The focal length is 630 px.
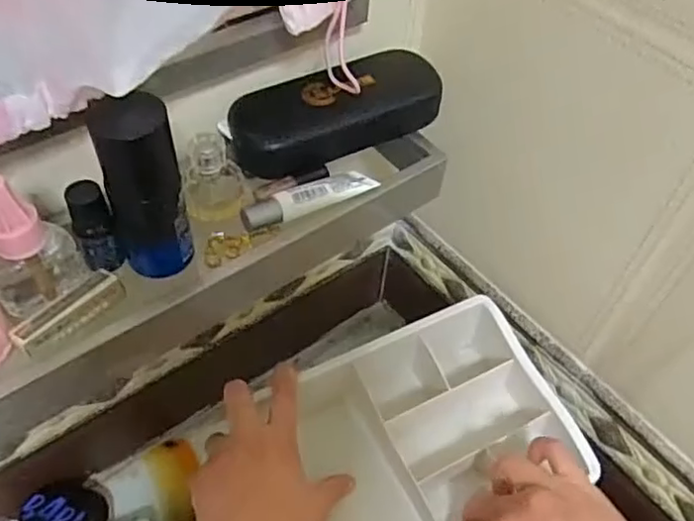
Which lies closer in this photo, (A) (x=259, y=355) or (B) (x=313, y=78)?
(B) (x=313, y=78)

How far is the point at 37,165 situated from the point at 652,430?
0.53m

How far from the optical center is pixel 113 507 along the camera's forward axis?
683 mm

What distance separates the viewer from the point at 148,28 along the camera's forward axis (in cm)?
31.2

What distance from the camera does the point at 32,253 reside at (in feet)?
1.14

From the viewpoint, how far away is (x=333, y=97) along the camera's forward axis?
1.500 ft

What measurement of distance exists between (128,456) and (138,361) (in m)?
0.17

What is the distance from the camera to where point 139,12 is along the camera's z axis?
12.10 inches

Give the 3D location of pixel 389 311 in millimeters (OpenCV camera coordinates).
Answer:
(58, 70, 867)

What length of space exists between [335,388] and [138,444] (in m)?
0.33

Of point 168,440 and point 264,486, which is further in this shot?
point 168,440

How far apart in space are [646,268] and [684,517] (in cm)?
25.1

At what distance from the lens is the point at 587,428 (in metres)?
0.61

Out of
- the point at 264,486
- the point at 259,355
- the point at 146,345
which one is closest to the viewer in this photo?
the point at 264,486

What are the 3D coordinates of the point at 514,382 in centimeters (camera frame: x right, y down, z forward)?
(14.5, 10.6, 55.0)

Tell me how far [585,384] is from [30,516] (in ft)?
1.80

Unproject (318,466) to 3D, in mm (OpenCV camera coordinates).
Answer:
(-22, 158, 489)

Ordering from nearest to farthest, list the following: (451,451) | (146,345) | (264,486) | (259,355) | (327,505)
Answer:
(264,486) → (327,505) → (451,451) → (146,345) → (259,355)

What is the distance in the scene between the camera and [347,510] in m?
0.49

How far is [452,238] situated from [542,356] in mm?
155

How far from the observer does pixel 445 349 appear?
23.68 inches

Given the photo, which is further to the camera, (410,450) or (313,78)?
(410,450)

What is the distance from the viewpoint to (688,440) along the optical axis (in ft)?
1.73
